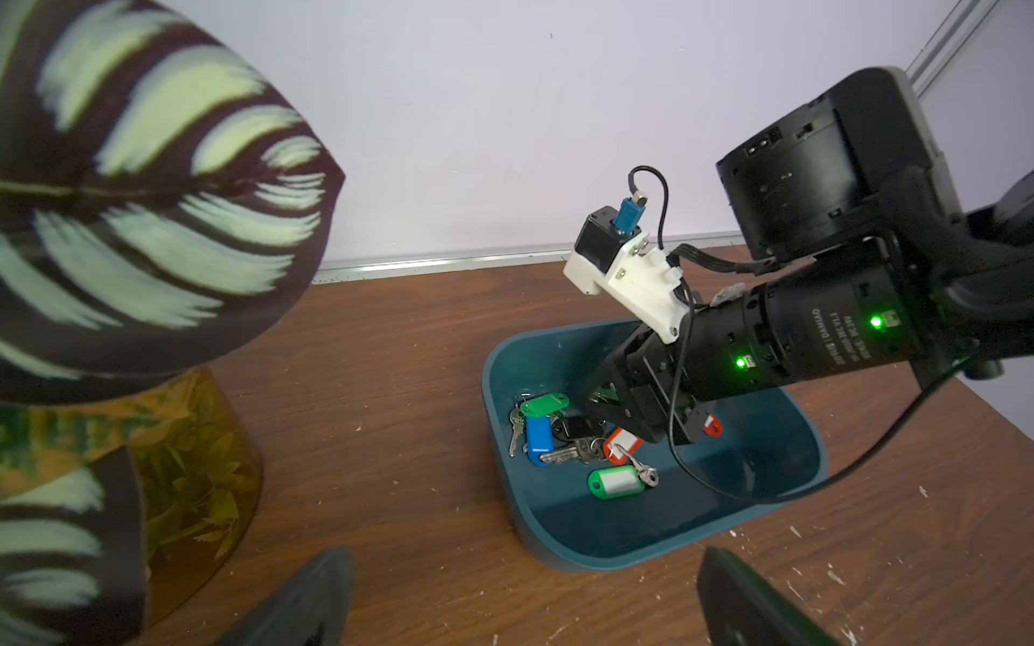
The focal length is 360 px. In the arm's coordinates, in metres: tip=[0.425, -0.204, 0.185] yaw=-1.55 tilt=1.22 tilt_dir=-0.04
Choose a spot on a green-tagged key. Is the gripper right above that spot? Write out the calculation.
Green-tagged key: pixel (540, 407)
Spot straight below the gripper: (470, 641)
Offset right in the image ≈ 0.046 m
Offset up in the image ≈ 0.150 m
Image right, in the arm's axes = (cos(yaw), sin(yaw)) = (cos(-1.55), sin(-1.55)) = (0.021, -1.000)
Image up, in the arm's axes = (-sin(yaw), cos(yaw)) = (1.000, 0.021)
Move = offset right · image right + offset up · image up = 0.046 · (0.021, -1.000) + 0.150 · (1.000, 0.021) = (0.151, -0.043) m
Target = tip + move = (0.425, -0.204) + (0.151, -0.043) = (0.576, -0.247) m
Length of the move = √(0.151² + (-0.043)²) = 0.157 m
Lined up (within 0.02 m)? 0.157 ≥ 0.02, so no
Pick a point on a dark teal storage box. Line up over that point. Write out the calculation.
Dark teal storage box: pixel (583, 532)
Spot straight below the gripper: (470, 641)
Offset right in the image ≈ 0.077 m
Offset up in the image ≈ 0.061 m
Image right, in the arm's axes = (cos(yaw), sin(yaw)) = (cos(-1.55), sin(-1.55)) = (0.021, -1.000)
Image up, in the arm's axes = (-sin(yaw), cos(yaw)) = (1.000, 0.021)
Move = offset right · image right + offset up · image up = 0.077 · (0.021, -1.000) + 0.061 · (1.000, 0.021) = (0.063, -0.076) m
Target = tip + move = (0.425, -0.204) + (0.063, -0.076) = (0.488, -0.280) m
Length of the move = √(0.063² + (-0.076)²) = 0.099 m
Already lined up (within 0.02 m)? 0.099 ≥ 0.02, so no
